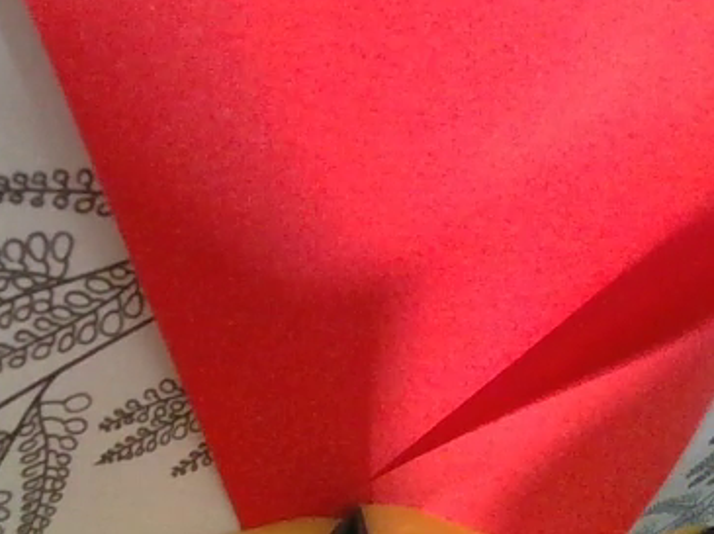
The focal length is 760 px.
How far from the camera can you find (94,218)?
6.1cm

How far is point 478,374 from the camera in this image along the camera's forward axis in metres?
0.095

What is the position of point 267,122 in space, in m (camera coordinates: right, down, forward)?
(-0.008, -0.013, 0.066)

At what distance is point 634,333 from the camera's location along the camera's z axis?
111mm

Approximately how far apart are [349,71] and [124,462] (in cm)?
4.2

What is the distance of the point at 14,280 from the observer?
0.194 ft

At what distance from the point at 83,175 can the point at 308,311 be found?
2.6cm

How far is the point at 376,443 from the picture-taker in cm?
8.9

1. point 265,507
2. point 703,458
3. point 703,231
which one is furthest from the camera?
point 703,458

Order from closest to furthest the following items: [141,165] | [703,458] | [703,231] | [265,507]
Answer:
1. [141,165]
2. [265,507]
3. [703,231]
4. [703,458]

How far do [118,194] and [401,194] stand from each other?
0.096 feet

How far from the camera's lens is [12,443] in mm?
64

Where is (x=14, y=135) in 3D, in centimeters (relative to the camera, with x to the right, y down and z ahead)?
(-2.5, -1.0, 5.5)

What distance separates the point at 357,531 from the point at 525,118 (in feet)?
0.167

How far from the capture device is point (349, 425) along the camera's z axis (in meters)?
0.085

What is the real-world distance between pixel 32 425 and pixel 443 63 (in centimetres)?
5.0

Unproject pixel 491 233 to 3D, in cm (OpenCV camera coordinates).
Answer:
(1.5, -0.4, 8.7)

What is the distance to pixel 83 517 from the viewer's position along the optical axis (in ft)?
0.232

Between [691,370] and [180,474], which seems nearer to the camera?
[180,474]

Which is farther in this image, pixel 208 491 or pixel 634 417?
pixel 634 417

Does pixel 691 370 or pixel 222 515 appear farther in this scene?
pixel 691 370

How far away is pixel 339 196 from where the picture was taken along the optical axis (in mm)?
73
